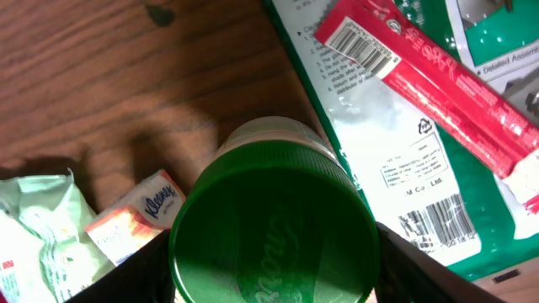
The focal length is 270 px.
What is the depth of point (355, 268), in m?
0.08
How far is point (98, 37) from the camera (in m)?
0.15
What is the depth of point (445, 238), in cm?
15.9
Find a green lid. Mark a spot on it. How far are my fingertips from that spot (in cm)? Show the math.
Where the fingertips would meet: pixel (266, 250), depth ≈ 9.5 cm
Green lid: pixel (274, 240), depth ≈ 8.0 cm
Ahead = object depth - fingertip depth = 8.0 - 9.5 = -1.5 cm
Right of the fingertips ≈ 0.2 cm
Down from the fingertips ≈ -0.8 cm
Straight-line distance = √(ahead² + right² + down²) = √((-1.5)² + 0.2² + (-0.8)²) = 1.7 cm
